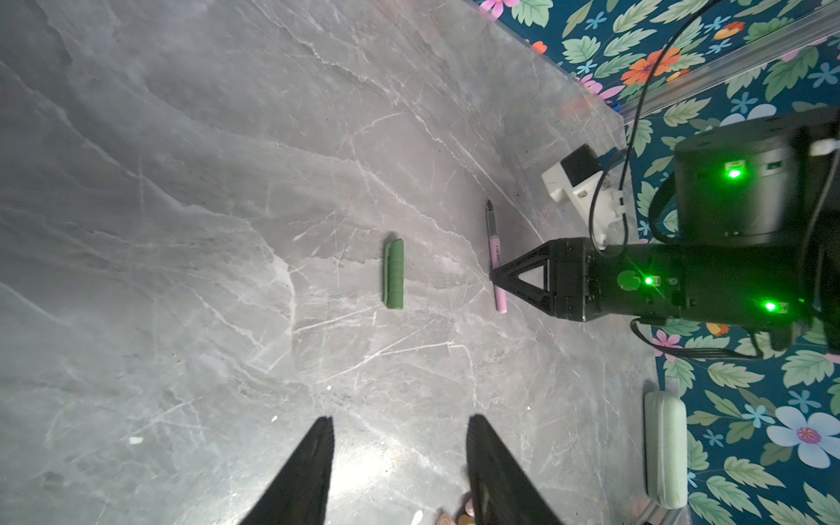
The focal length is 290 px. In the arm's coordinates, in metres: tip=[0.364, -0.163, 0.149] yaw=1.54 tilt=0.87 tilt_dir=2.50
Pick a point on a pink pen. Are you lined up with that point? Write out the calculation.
Pink pen: at (491, 214)
Spot straight below the gripper: (288, 380)
Gap right in the picture ≈ 0.215 m
Gap up in the picture ≈ 0.158 m
Picture right, in the arm's axes = (cos(yaw), sin(yaw)) = (cos(1.54), sin(1.54)) = (0.031, 1.000)
Picture up, in the arm's axes = (-sin(yaw), cos(yaw)) = (-1.000, 0.031)
Move = gap right × picture right + gap up × picture up = 0.215 × (0.031, 1.000) + 0.158 × (-1.000, 0.031) = (-0.151, 0.220) m
New position = tip + move = (0.364, -0.163) + (-0.151, 0.220) = (0.213, 0.057) m
Length of the move = √((-0.151)² + 0.220²) = 0.267 m
Lined up (within 0.02 m)? 0.267 ≥ 0.02, so no
